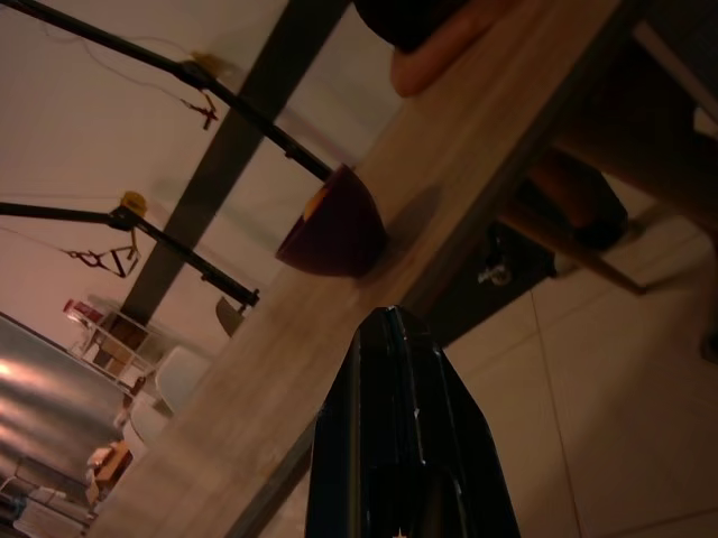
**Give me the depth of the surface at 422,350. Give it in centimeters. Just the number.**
8.2

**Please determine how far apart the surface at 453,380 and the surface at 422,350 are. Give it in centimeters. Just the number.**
0.8

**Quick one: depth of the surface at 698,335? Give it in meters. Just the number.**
0.838

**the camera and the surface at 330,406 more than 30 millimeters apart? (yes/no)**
Yes

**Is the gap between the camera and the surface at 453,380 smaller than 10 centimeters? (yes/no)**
Yes

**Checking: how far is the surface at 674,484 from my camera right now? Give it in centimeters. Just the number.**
77.8

